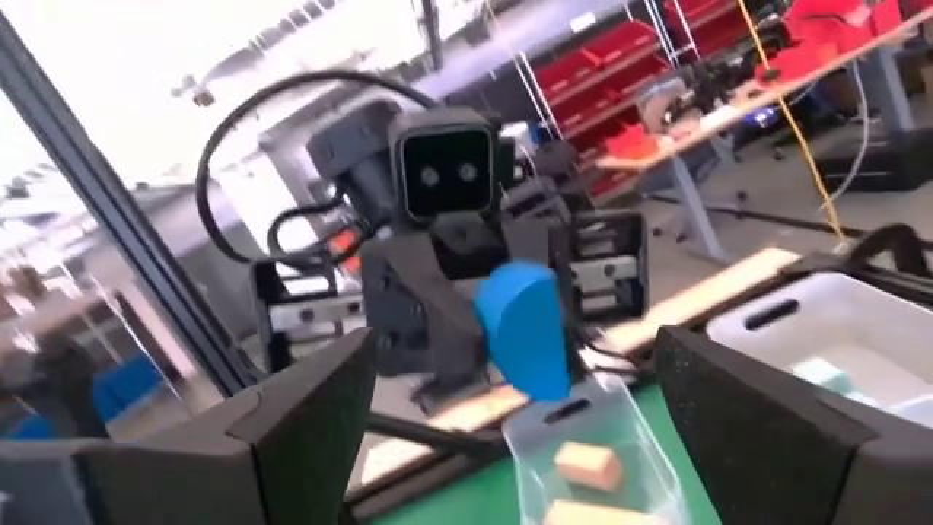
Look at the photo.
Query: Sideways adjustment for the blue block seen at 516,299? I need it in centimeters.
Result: right 0.3 cm
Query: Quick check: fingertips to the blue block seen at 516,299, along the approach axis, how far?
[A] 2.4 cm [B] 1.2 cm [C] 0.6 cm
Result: [A]
